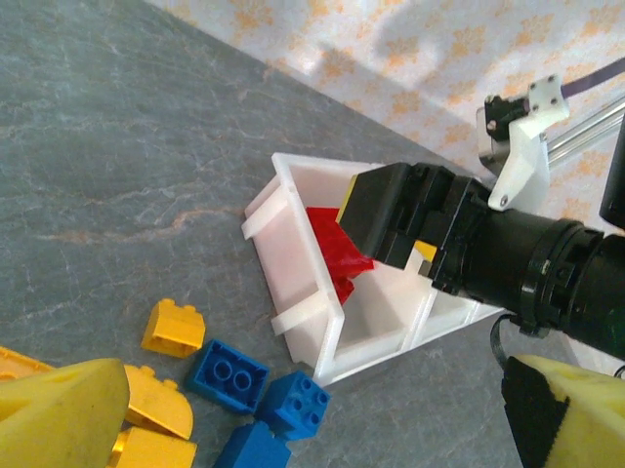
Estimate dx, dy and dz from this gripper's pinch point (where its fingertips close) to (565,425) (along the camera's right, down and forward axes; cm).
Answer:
(4.6, 0.0, -2.4)

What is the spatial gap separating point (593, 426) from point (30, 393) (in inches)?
4.00

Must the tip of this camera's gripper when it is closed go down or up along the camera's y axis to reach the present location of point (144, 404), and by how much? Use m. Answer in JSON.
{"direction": "down", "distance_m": 0.060}

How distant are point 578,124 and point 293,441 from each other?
77.0cm

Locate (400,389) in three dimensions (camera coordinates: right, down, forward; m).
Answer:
(0.091, 0.152, 0.374)

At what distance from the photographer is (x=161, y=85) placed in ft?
1.246

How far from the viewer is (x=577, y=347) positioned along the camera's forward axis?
667 mm

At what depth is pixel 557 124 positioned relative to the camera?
2.372ft

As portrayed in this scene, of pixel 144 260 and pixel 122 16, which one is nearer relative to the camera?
pixel 144 260

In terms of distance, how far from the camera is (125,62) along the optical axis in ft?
1.204

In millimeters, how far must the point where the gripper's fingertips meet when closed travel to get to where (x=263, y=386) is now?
192

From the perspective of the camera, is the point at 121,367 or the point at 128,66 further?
the point at 128,66

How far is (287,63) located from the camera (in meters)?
0.543

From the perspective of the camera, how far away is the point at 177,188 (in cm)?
33.3

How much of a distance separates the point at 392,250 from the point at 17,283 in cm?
22.7

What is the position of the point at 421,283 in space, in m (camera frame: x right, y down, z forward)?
(0.101, 0.043, 0.340)

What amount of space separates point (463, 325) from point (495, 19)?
422 millimetres

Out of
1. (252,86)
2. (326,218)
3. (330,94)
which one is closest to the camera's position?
(326,218)

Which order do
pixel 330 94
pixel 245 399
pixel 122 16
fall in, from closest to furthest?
1. pixel 245 399
2. pixel 122 16
3. pixel 330 94

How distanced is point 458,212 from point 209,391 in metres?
0.190

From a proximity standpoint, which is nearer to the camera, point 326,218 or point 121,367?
point 121,367

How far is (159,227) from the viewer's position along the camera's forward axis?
1.004ft

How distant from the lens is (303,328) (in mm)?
299

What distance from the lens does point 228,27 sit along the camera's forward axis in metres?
0.487

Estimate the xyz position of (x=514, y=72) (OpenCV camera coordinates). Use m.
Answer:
(0.330, -0.260, 0.609)

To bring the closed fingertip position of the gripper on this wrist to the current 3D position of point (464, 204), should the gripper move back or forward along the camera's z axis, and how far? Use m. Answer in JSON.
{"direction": "forward", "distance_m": 0.114}

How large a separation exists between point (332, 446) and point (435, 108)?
556 millimetres
